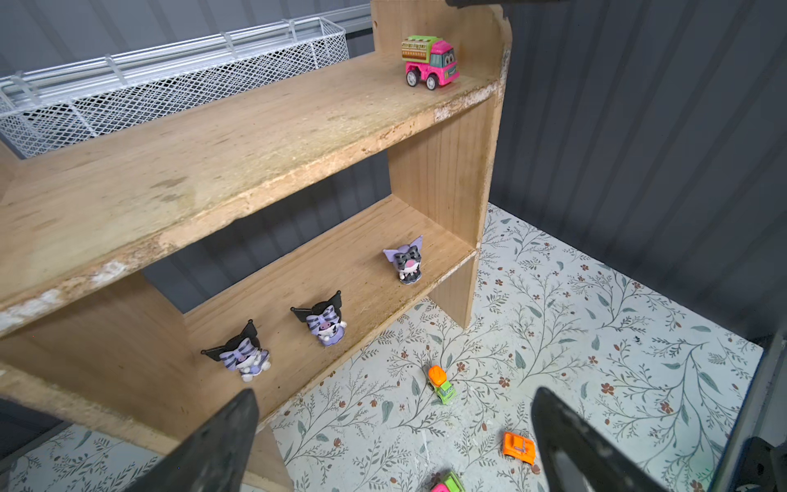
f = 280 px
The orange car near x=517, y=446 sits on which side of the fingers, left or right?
Right

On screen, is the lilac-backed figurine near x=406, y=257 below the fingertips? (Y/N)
N

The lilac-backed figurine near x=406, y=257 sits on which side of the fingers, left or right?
Right

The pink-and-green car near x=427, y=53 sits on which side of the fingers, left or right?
Right

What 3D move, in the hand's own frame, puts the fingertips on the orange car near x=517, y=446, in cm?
17.9 cm to the right, 32.7 cm down and 16.8 cm forward

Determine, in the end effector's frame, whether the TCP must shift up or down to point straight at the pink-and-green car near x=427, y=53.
Up

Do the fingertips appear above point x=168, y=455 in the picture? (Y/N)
Y

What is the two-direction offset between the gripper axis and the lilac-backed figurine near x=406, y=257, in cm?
1.8 cm to the right and 7.6 cm down

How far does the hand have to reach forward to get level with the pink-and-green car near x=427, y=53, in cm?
22.3 cm

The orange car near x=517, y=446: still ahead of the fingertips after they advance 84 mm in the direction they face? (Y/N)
Y

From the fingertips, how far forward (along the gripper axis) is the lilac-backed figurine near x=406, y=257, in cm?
23.5 cm

